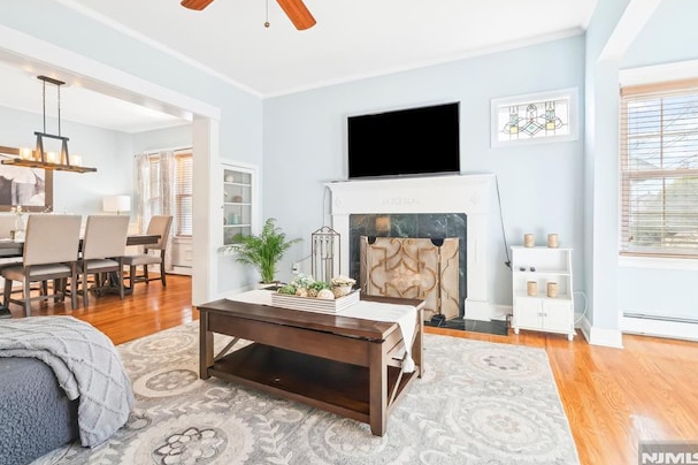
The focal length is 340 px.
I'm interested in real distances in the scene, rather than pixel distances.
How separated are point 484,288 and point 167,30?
3.96 metres

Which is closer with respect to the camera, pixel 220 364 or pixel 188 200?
pixel 220 364

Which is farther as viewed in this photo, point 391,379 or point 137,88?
point 137,88

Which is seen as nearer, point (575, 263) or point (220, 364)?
point (220, 364)

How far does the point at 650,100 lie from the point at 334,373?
11.7 ft

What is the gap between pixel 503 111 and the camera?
11.6ft

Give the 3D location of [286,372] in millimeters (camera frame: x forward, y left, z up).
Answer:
(2049, 372, -834)

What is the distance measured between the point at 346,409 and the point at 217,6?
317 cm

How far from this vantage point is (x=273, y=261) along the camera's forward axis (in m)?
4.40

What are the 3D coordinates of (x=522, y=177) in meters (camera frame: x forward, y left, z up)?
(3.44, -1.73, 0.55)

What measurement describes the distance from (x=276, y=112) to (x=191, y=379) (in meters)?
3.69

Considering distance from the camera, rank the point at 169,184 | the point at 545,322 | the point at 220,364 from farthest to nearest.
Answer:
the point at 169,184 → the point at 545,322 → the point at 220,364

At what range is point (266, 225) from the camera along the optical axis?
15.4ft

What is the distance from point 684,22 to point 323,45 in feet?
10.1

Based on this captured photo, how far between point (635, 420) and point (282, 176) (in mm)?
4182

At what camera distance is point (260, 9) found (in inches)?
114

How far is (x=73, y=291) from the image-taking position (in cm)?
396

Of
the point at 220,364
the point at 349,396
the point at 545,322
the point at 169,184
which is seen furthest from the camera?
the point at 169,184

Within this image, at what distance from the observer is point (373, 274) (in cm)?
403

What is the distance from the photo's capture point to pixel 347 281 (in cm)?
218

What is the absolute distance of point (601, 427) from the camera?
67.9 inches

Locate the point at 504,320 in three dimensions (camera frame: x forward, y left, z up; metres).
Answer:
(3.52, -1.58, -0.89)

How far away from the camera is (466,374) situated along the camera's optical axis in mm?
2290
